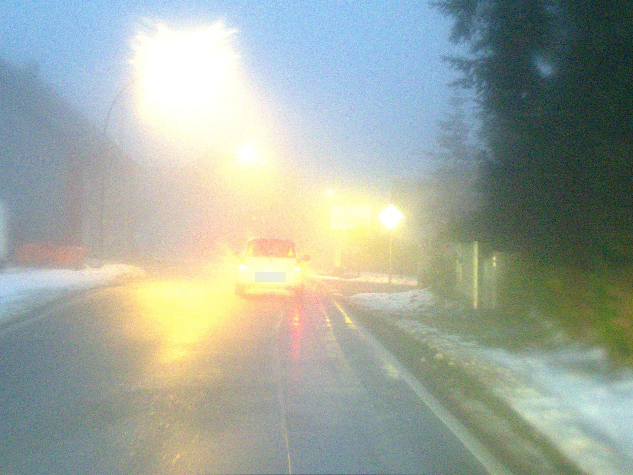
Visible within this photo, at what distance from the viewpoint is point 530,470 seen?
27.7 feet

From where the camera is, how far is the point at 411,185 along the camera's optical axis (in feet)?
105

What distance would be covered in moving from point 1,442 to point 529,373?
6.05 metres

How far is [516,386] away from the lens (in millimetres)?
12133

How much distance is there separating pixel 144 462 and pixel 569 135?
8.57 m

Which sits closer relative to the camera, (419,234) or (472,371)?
(472,371)

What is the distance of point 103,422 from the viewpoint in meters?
9.95

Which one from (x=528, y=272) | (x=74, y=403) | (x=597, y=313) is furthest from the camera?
(x=528, y=272)

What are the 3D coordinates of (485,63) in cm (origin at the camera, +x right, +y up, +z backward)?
(255, 261, -2054)

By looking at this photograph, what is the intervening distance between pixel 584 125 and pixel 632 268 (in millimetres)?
2789

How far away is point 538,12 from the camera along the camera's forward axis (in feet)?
66.3

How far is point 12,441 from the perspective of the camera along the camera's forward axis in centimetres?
907

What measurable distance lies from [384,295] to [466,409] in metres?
20.9

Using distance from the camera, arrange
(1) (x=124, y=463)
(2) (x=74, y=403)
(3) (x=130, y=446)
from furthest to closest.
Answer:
(2) (x=74, y=403) > (3) (x=130, y=446) > (1) (x=124, y=463)

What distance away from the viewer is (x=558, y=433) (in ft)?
31.0

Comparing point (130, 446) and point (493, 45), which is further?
point (493, 45)

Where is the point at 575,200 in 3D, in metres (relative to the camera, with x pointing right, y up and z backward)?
(2.81, 0.40, -14.74)

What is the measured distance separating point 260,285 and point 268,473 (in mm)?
22557

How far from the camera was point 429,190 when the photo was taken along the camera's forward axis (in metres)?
31.9

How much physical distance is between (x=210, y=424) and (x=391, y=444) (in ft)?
72.7

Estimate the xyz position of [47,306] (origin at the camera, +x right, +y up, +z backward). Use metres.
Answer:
(-4.67, -1.19, -23.52)

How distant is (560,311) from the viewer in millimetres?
16887

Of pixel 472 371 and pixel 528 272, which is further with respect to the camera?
pixel 528 272
